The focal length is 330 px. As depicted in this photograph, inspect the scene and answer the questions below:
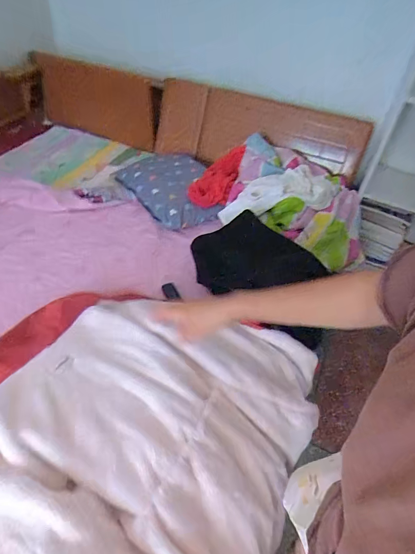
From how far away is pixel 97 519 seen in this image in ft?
1.87

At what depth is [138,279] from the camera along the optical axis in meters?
1.19

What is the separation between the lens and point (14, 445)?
2.051 feet

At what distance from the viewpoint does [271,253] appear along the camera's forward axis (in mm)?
1113

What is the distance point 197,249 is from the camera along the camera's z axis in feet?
3.52

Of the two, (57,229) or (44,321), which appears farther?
(57,229)

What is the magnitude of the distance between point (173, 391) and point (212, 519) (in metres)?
0.25

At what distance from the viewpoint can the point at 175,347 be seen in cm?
84.3

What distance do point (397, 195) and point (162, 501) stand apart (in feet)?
4.38

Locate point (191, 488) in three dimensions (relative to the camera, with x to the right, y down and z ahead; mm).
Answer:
(-31, 405, 636)

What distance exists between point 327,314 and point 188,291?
2.405 ft

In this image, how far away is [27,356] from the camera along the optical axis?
0.83 metres

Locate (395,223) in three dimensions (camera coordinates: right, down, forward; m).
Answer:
(0.770, -0.218, 1.360)

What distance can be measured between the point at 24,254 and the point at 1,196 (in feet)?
1.07

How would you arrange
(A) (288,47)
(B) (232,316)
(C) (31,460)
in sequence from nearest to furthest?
(B) (232,316) < (C) (31,460) < (A) (288,47)

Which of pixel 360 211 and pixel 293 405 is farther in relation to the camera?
pixel 360 211

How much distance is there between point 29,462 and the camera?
1.979 ft

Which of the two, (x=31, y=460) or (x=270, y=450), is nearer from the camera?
(x=31, y=460)

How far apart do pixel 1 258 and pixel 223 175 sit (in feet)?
2.86

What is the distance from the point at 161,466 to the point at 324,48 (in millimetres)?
1164

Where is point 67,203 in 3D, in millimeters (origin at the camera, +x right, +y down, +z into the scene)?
(-577, -300, 1364)

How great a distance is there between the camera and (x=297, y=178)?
1264 mm

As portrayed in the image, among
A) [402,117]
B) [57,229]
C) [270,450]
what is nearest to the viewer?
[270,450]
